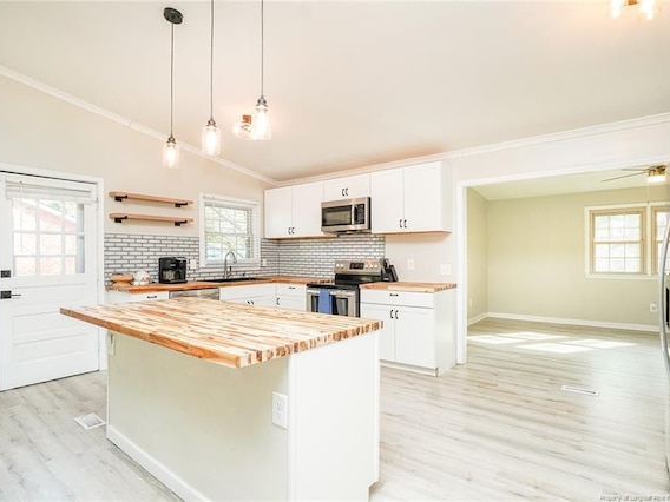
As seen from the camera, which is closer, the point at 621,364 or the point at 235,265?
the point at 621,364

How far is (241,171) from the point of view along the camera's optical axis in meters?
5.38

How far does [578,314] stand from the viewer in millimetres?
6260

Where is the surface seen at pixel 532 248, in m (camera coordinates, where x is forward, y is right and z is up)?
(6.71, 3.67, 0.05)

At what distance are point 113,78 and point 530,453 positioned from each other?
4442mm

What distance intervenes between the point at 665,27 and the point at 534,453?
8.59 feet

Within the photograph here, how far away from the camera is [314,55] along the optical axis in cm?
273

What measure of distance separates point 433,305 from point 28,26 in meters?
4.04

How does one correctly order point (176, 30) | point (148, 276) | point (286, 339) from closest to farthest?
point (286, 339), point (176, 30), point (148, 276)

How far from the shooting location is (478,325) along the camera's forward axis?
6.33 metres

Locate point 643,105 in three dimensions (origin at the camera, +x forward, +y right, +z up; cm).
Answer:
(284, 245, 115)

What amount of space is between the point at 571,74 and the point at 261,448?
3.04m

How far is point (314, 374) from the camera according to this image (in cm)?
150

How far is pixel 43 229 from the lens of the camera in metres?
3.75

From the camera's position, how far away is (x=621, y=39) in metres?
2.17

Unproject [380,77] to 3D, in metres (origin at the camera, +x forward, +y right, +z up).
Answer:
(2.87, 0.36, 1.36)

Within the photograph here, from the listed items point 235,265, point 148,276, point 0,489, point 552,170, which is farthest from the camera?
point 235,265

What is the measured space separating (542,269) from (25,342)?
7.40 meters

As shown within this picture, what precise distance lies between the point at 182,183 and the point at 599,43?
4.38 m

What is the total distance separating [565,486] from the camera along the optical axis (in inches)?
74.8

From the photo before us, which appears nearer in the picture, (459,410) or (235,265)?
(459,410)

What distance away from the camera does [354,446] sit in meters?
1.72

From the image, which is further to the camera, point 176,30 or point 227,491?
point 176,30
